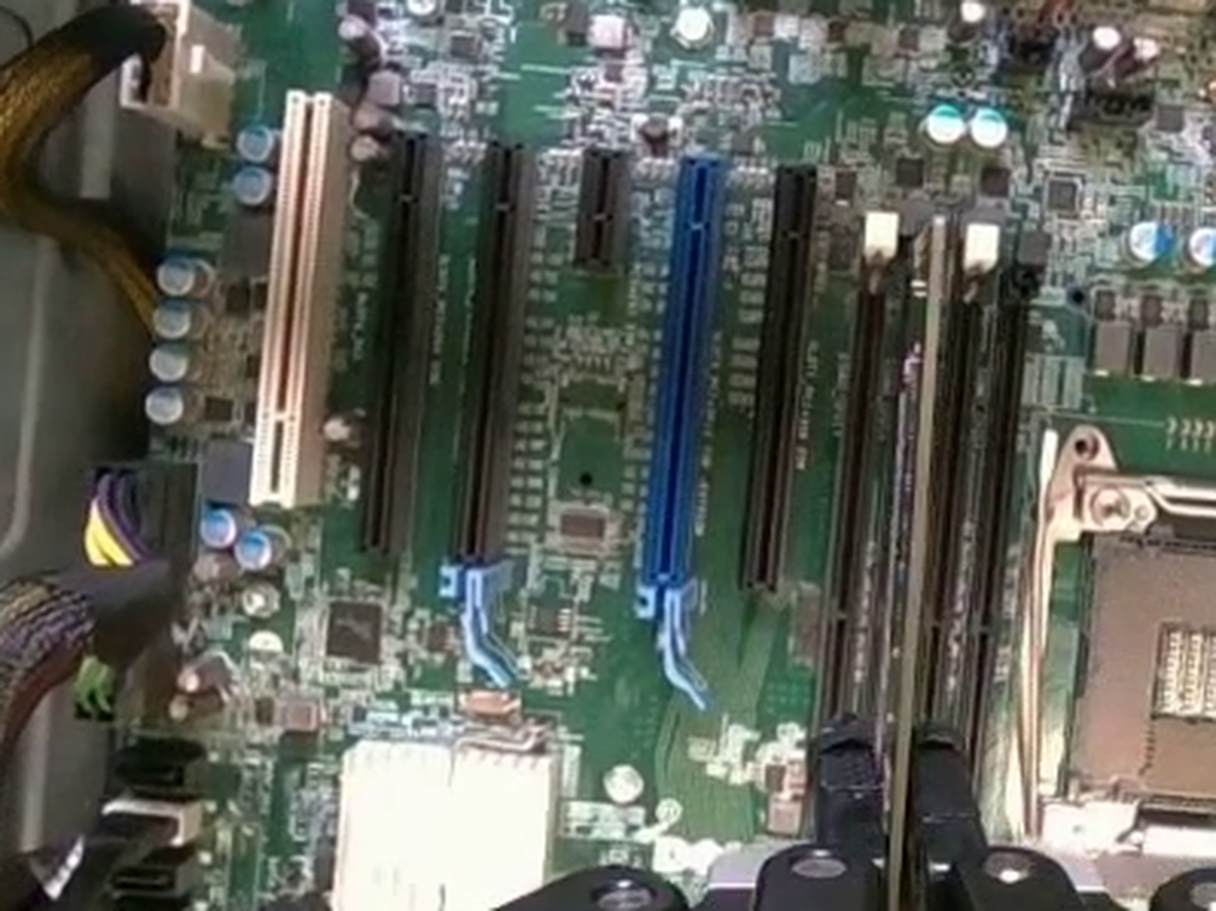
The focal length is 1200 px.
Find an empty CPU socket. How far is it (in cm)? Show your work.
Position in the image: (1187, 647)
Opposite edges: (1177, 798), (1207, 550)
Size in pixels = √((1207 - 1177)² + (798 - 550)²) = 250 px
True size ≈ 5.4 cm
Distance = focal length × true size / size in pixels = 1200 × 5.4 / 250 = 25.9 cm
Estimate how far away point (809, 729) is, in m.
0.26
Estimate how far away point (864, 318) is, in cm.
25.7
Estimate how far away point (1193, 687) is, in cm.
26.0
